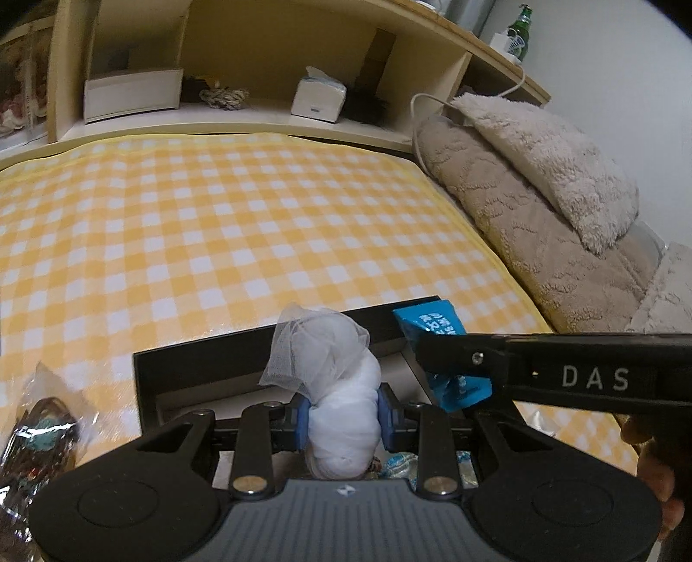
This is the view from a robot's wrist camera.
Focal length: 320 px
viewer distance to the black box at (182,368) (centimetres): 15.4
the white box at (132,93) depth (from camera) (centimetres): 34.1
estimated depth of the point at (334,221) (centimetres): 35.5
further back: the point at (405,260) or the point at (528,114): point at (528,114)
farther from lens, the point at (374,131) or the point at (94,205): point at (374,131)
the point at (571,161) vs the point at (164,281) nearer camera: point at (164,281)
